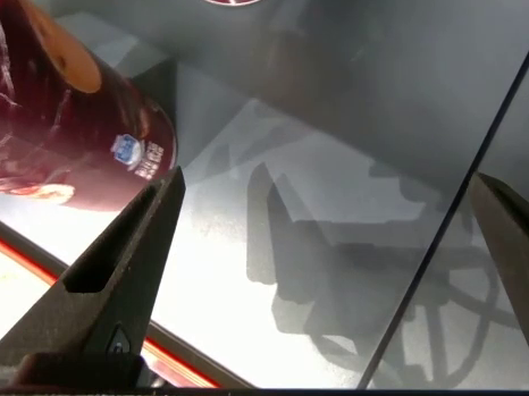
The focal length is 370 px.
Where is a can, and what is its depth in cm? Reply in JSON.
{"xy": [56, 135], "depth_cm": 11.8}
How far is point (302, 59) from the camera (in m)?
0.221
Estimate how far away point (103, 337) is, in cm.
6.9
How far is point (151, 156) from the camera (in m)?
0.179
